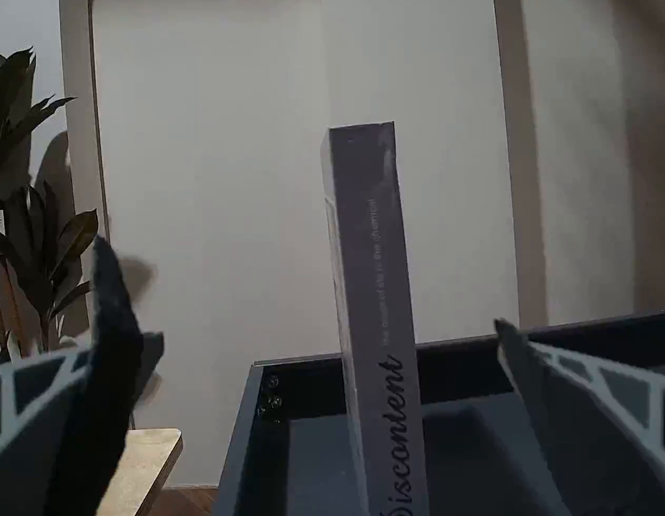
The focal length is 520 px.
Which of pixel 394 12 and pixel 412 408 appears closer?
pixel 412 408

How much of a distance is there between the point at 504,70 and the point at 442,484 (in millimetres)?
1517

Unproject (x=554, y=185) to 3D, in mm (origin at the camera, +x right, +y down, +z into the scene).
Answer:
(729, -227, 1632)

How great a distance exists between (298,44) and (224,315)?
928 mm

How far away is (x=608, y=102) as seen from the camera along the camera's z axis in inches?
62.38

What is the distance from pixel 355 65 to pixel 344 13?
0.154 metres

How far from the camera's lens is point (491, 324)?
59.35 inches

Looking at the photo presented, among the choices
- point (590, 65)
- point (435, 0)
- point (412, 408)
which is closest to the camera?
point (412, 408)

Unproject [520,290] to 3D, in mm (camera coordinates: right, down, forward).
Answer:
(621, 114, 1687)

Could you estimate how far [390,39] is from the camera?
1.399m

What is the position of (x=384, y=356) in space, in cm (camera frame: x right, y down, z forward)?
(2.4, 4.7, 24.6)

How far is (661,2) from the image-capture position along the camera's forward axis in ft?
5.004

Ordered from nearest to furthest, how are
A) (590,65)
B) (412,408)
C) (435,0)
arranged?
(412,408) < (435,0) < (590,65)

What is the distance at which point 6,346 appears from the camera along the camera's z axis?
1403 millimetres

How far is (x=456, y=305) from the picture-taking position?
1.505 metres

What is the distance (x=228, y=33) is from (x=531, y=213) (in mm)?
1155

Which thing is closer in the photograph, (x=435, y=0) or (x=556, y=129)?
(x=435, y=0)

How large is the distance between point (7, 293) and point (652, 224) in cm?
204.6

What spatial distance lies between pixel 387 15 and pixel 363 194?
4.399 feet

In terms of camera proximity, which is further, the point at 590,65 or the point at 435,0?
the point at 590,65

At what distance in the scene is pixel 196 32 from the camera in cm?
158.3

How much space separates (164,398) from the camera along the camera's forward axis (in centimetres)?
178.1

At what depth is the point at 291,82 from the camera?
1.596 meters
